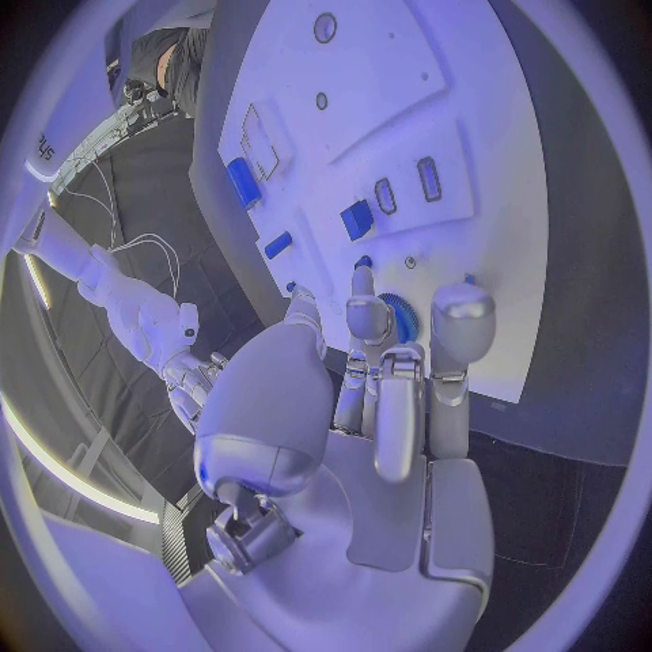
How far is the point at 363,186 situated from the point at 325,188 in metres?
0.049

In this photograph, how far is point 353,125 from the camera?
0.349 feet

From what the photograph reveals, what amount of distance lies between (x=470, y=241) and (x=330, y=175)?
0.131 m

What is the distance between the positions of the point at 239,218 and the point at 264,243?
131 millimetres

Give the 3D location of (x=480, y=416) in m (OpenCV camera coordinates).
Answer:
(0.184, 0.087, 0.167)

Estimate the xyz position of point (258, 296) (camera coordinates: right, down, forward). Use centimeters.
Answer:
(-21.6, -7.6, 54.1)

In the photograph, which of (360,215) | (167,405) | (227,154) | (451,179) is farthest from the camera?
(167,405)

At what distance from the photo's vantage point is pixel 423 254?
0.456 feet

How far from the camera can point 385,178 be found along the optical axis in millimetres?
118

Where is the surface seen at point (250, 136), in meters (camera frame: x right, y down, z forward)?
(-0.092, -0.182, 0.162)

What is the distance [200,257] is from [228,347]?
44.5 centimetres

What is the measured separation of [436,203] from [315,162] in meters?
0.119

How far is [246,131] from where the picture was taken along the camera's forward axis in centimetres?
15.8

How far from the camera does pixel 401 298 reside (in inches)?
7.18

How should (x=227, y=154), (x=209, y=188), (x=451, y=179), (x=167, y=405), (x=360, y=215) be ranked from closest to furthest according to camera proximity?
1. (x=451, y=179)
2. (x=360, y=215)
3. (x=227, y=154)
4. (x=209, y=188)
5. (x=167, y=405)

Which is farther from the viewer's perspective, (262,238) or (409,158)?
(262,238)

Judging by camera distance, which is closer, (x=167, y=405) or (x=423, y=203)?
(x=423, y=203)

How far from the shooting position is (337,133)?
4.66 inches

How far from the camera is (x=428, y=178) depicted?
9.7 centimetres

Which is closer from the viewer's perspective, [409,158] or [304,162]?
[409,158]

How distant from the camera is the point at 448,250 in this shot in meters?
0.120

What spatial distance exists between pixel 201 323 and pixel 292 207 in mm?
934

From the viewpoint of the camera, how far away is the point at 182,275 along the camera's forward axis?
0.782 meters
